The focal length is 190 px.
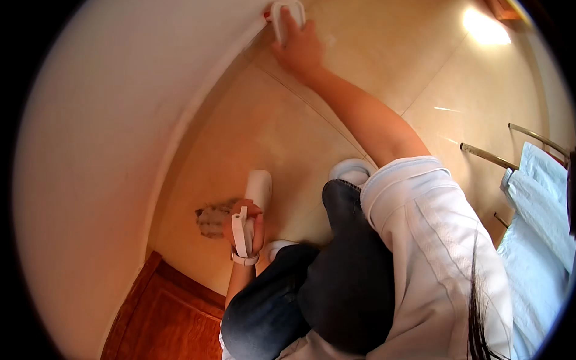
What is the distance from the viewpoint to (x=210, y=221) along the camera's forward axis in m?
0.462

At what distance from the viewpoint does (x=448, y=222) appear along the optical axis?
109mm

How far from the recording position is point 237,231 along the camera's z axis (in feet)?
0.817

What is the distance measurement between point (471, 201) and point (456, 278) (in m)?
0.710

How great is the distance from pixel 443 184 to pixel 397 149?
7.8cm

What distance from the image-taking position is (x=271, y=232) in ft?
1.727

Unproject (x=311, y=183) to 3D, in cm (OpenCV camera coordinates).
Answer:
(6.0, 0.8, 48.6)

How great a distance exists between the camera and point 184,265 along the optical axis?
60.4 centimetres

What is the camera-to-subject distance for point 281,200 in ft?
1.642

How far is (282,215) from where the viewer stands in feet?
1.685

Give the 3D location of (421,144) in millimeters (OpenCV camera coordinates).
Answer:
(164, -47, 185)

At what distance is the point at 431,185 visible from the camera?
13.9cm

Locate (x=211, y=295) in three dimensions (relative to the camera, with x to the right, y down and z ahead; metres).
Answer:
(-0.336, 0.484, 0.631)

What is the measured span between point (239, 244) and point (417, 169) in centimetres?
24.7

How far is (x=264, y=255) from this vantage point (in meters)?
0.536

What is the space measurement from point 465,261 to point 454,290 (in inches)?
1.10
